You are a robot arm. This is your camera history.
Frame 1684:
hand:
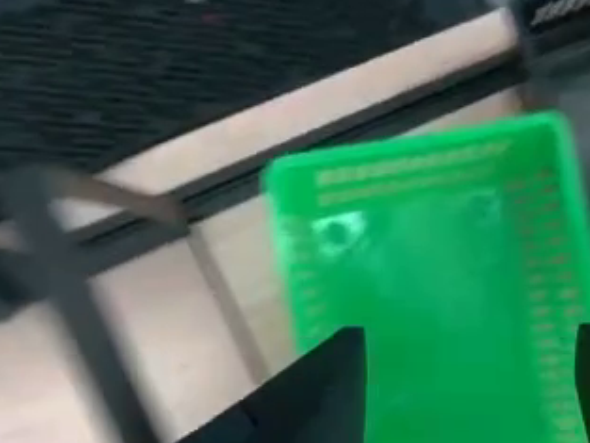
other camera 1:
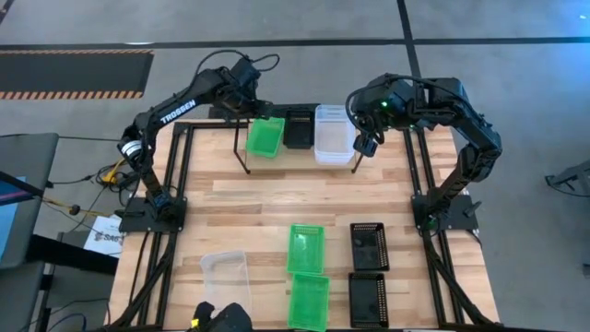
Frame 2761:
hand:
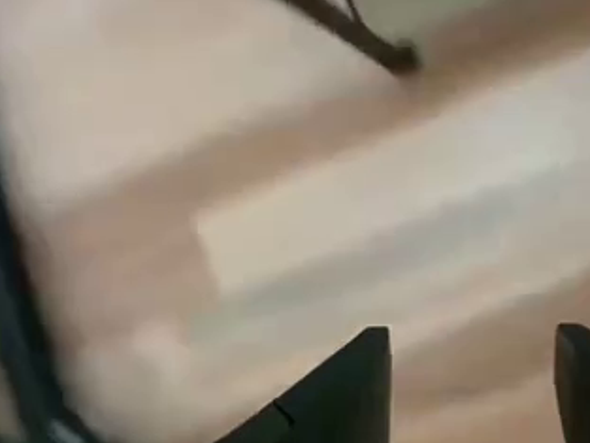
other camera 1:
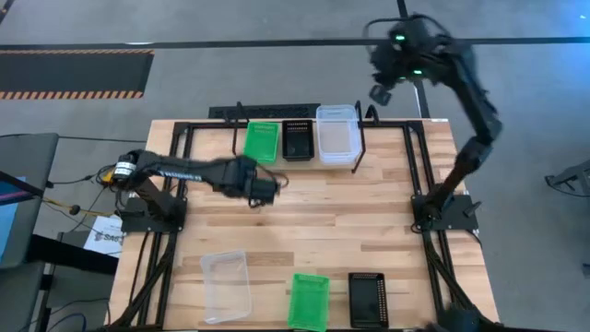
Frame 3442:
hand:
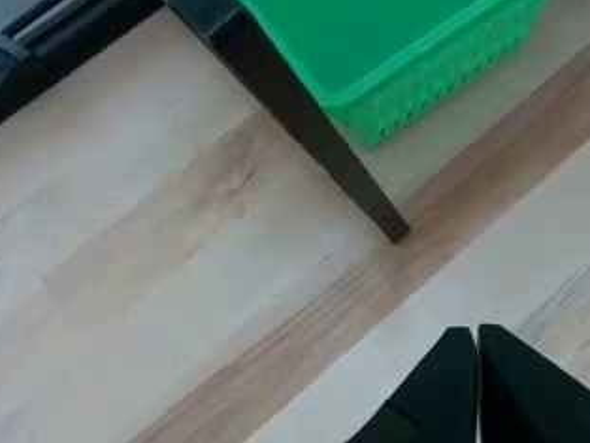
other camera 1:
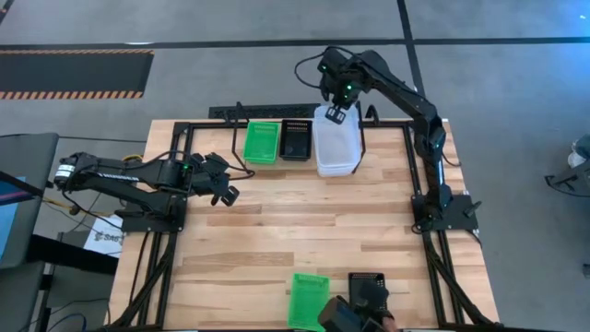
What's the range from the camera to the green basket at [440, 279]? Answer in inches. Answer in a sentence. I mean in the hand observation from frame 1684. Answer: Measured from the camera, the green basket at [440, 279] is 10.6 inches away.
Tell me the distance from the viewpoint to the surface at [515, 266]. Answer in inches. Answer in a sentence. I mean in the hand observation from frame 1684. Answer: The photo places the surface at [515, 266] at a depth of 10.5 inches.
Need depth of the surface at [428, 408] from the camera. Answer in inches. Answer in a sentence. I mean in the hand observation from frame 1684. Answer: Seen from the camera, the surface at [428, 408] lies at a depth of 10.4 inches.
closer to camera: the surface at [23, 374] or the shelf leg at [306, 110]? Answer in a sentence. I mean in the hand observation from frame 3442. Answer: Comparing how far the surface at [23, 374] and the shelf leg at [306, 110] are from the camera, the nearer is the shelf leg at [306, 110].
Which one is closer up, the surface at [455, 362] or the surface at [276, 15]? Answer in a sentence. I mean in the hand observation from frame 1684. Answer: Out of the surface at [455, 362] and the surface at [276, 15], closest to the camera is the surface at [455, 362].
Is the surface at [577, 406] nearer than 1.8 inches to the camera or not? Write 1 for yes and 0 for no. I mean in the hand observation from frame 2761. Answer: 0
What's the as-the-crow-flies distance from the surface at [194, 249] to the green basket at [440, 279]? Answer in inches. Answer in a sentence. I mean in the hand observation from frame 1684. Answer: The 3D distance between the surface at [194, 249] and the green basket at [440, 279] comes to 4.8 inches.
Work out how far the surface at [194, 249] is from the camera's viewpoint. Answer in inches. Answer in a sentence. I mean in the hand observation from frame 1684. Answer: The estimated depth of the surface at [194, 249] from the camera is 12.4 inches.
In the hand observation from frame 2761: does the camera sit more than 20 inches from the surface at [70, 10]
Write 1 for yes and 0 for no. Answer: 0
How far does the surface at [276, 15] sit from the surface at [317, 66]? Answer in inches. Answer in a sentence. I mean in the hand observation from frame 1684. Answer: The distance from the surface at [317, 66] to the surface at [276, 15] is 2.5 inches.
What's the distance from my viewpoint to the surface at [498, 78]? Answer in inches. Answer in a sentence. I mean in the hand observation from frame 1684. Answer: Measured from the camera, the surface at [498, 78] is 12.1 inches away.
